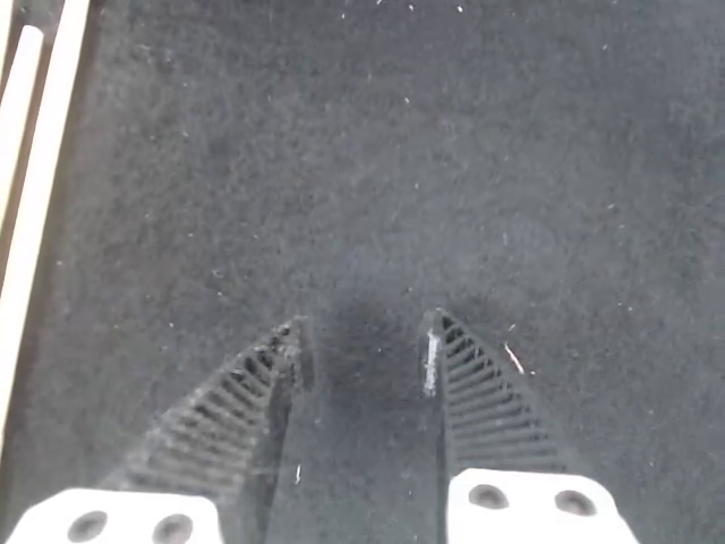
(1) What's the range from the camera to the spot at pixel <153, 494>? Report lengths in cm.
Solution: 7.5 centimeters
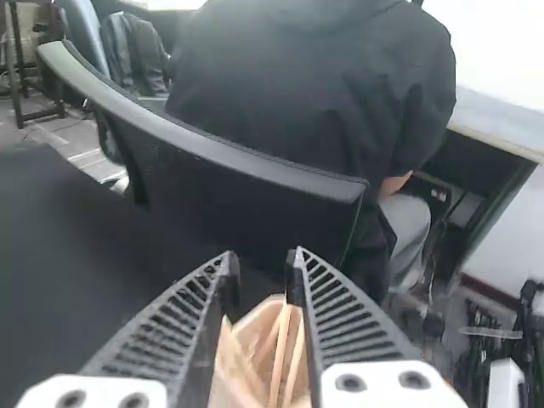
(2) What's the range from the camera to the spot at pixel <243, 83>? Report lengths in cm.
Solution: 44.0 centimeters
